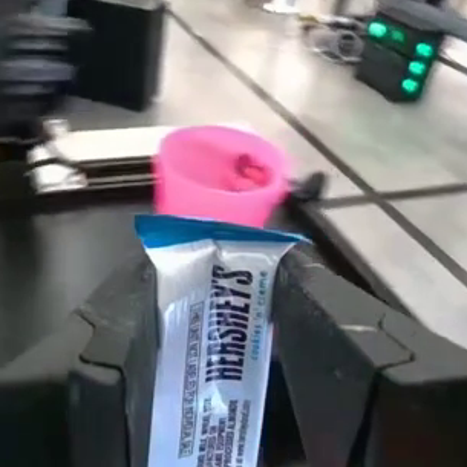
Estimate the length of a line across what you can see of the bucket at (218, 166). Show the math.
Physical size ≈ 13.8 cm
Edge pixels: (154, 165), (286, 183)
Size in pixels = √((286 - 154)² + (183 - 165)²) = 133 px
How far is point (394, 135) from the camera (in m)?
2.874
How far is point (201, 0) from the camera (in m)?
4.920
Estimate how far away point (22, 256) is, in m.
0.555
